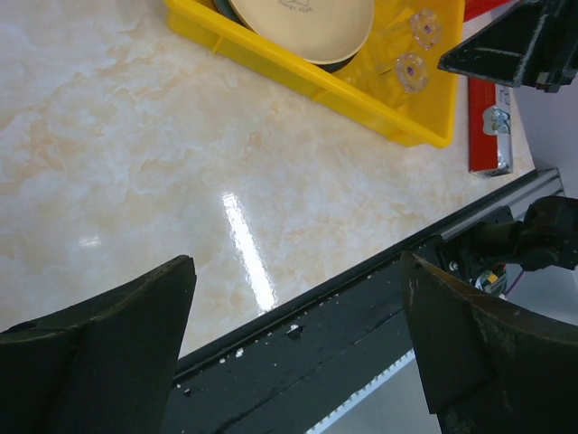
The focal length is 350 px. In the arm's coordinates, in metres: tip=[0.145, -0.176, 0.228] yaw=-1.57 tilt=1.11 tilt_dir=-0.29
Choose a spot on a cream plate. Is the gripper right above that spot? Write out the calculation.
Cream plate: at (323, 32)
Spot straight below the gripper: (184, 269)
Error right in the picture: about 0.142 m
Error up in the picture: about 0.283 m
Picture right, in the arm's axes = (cos(yaw), sin(yaw)) = (cos(-1.57), sin(-1.57)) = (0.001, -1.000)
Picture up, in the arm's axes = (-sin(yaw), cos(yaw)) = (1.000, 0.001)
Move = error right * picture right + error up * picture up = 0.142 * (0.001, -1.000) + 0.283 * (1.000, 0.001) = (0.283, -0.142) m
Goal = tip + move = (0.145, -0.176) + (0.283, -0.142) = (0.428, -0.318) m
Length of the move = sqrt(0.283^2 + (-0.142)^2) = 0.317 m
Lined up (within 0.02 m)? 0.317 >= 0.02, so no
